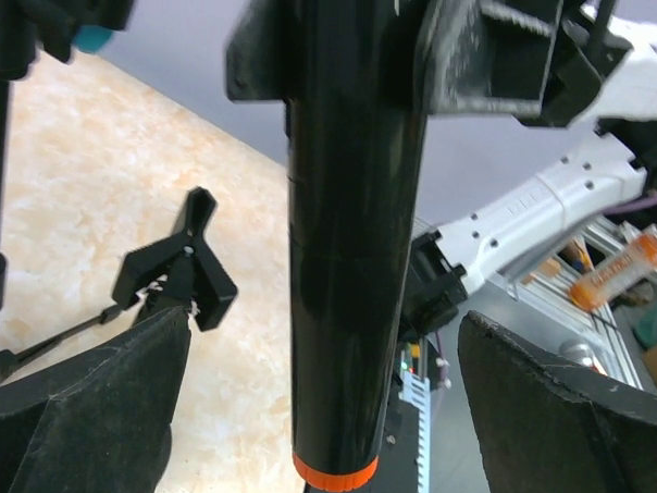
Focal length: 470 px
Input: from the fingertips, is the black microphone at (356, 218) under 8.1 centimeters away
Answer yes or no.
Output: yes
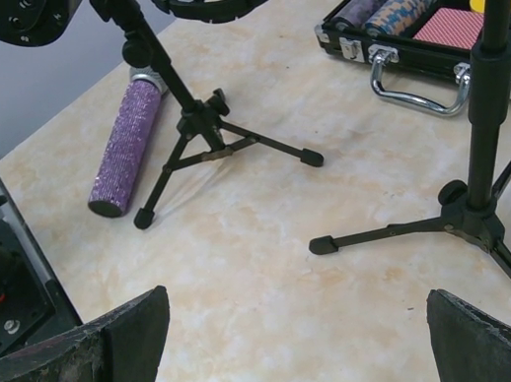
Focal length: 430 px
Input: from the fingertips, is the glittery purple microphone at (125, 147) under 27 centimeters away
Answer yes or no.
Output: no
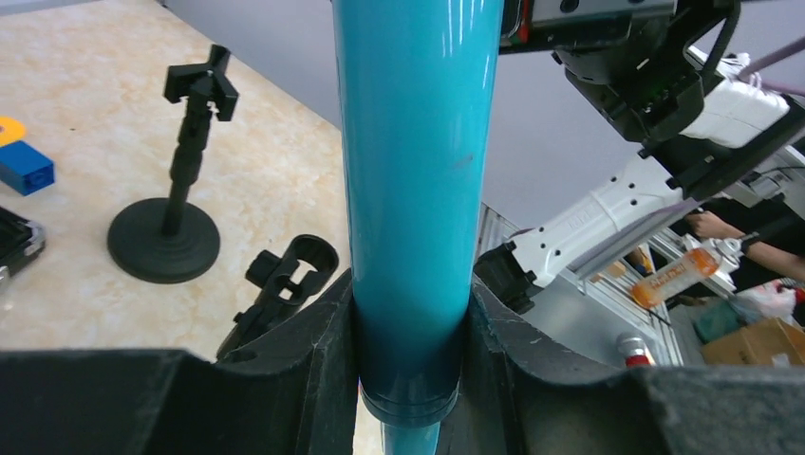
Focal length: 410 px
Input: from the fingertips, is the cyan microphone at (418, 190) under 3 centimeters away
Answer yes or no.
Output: no
